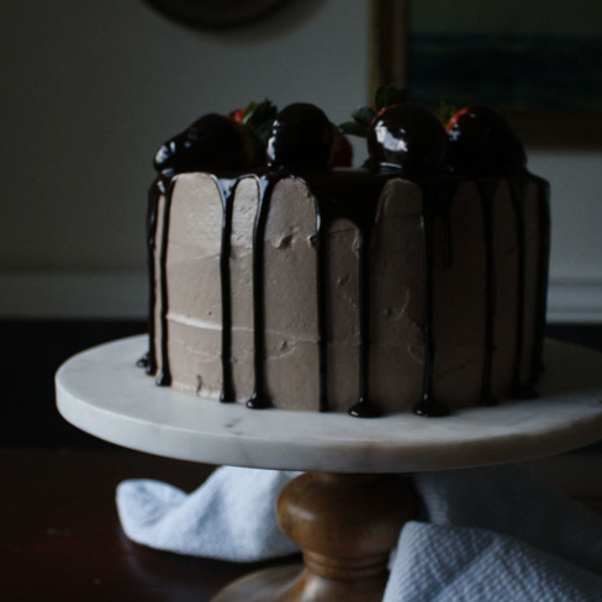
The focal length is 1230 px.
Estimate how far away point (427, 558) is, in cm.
61.7
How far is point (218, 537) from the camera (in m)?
0.760
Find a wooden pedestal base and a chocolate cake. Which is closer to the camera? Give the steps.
Wooden pedestal base: pixel (317, 591), depth ≈ 67.8 cm
Chocolate cake: pixel (349, 263), depth ≈ 61.3 cm
Depths: 61.3 < 67.8
Closer to the camera: chocolate cake
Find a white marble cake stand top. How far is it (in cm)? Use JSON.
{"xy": [342, 437], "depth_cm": 56.6}
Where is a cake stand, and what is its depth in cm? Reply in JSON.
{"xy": [333, 492], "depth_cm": 66.6}
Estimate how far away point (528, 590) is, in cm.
61.3
